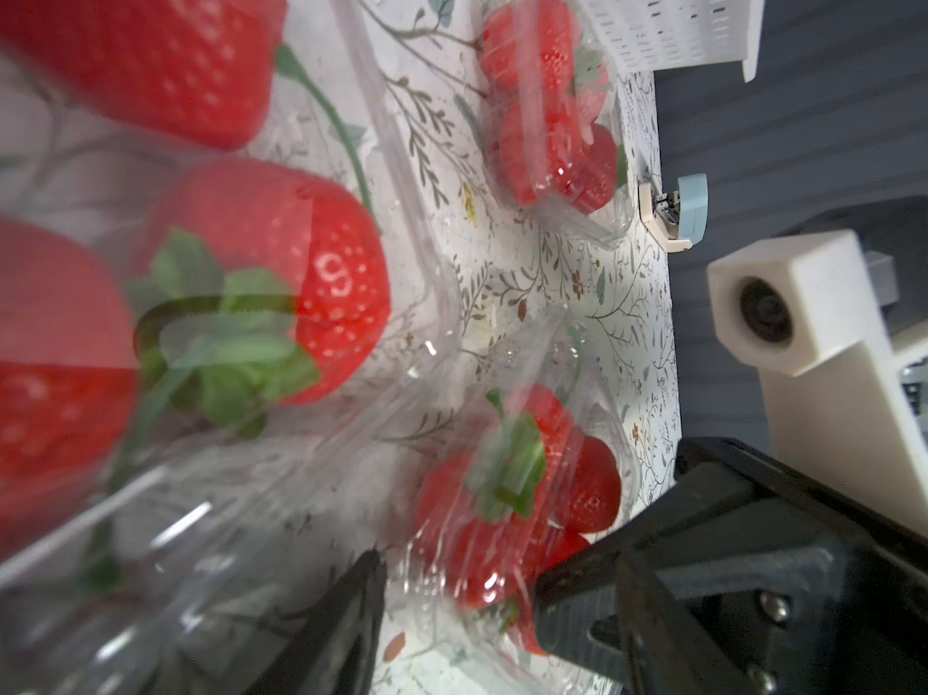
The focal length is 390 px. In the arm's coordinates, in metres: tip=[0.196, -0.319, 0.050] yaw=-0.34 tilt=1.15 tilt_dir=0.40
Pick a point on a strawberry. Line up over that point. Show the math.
Strawberry: pixel (495, 49)
Going straight down, the gripper lands at: (448, 559)
Offset right in the image ≈ 0.028 m
Offset up in the image ≈ 0.175 m
Image right, in the arm's axes = (cos(yaw), sin(yaw)) = (cos(-0.34), sin(-0.34)) = (0.943, -0.333)
Image up, in the arm's axes = (-sin(yaw), cos(yaw)) = (0.333, 0.943)
Move = offset right × image right + offset up × image up = 0.028 × (0.943, -0.333) + 0.175 × (0.333, 0.943) = (0.085, 0.156) m
New position = tip + move = (0.196, -0.319) + (0.085, 0.156) = (0.281, -0.163) m
Distance to move = √(0.085² + 0.156²) = 0.178 m
Lined up before the move (within 0.02 m)? 0.178 ≥ 0.02, so no
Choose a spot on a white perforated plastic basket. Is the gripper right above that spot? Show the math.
White perforated plastic basket: pixel (658, 35)
Going straight down, the gripper lands at: (448, 559)
Offset right in the image ≈ 0.177 m
Offset up in the image ≈ 0.295 m
Image right, in the arm's axes = (cos(yaw), sin(yaw)) = (cos(-0.34), sin(-0.34)) = (0.943, -0.333)
Image up, in the arm's axes = (-sin(yaw), cos(yaw)) = (0.333, 0.943)
Move = offset right × image right + offset up × image up = 0.177 × (0.943, -0.333) + 0.295 × (0.333, 0.943) = (0.265, 0.219) m
New position = tip + move = (0.196, -0.319) + (0.265, 0.219) = (0.461, -0.100) m
Distance to move = √(0.265² + 0.219²) = 0.344 m
Lined up (within 0.02 m)? 0.344 ≥ 0.02, so no
